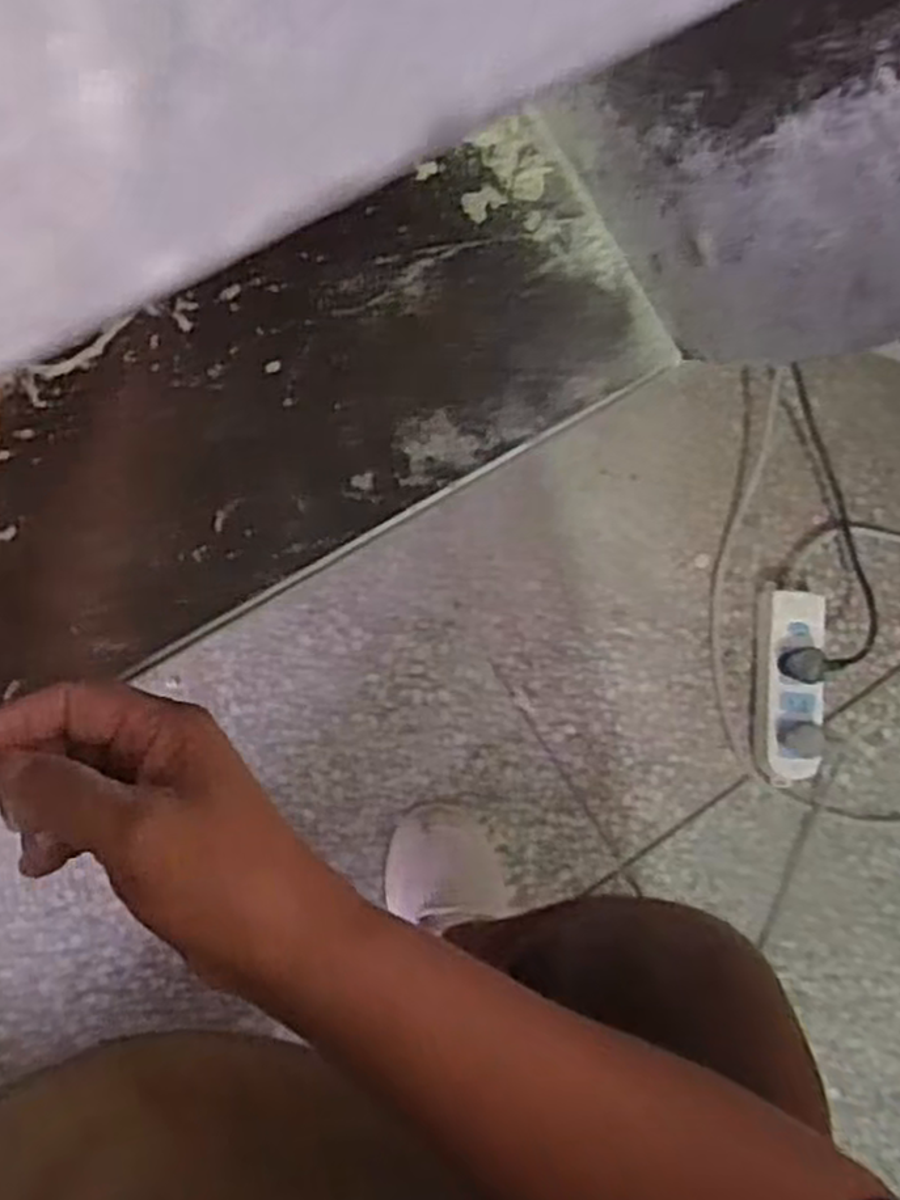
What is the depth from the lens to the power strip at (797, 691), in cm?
88.6
